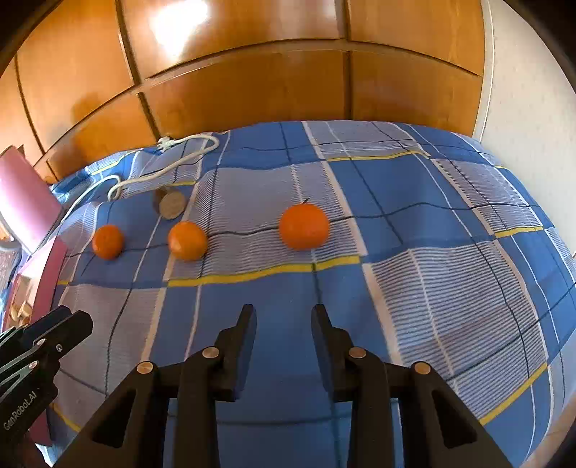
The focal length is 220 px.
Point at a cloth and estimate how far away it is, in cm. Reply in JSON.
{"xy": [441, 264], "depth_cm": 15.3}
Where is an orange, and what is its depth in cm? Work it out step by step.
Position in the image: (305, 226)
Opposite edges: (279, 231), (328, 221)
Span in the image = sqrt((328 - 279)^2 + (231 - 221)^2) = 50 px
Physical span: about 3.9 cm
Depth = focal length * physical span / span in the image = 220 * 3.9 / 50 = 17.2 cm
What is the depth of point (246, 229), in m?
0.202
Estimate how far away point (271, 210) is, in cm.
21.5
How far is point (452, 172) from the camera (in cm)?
23.4
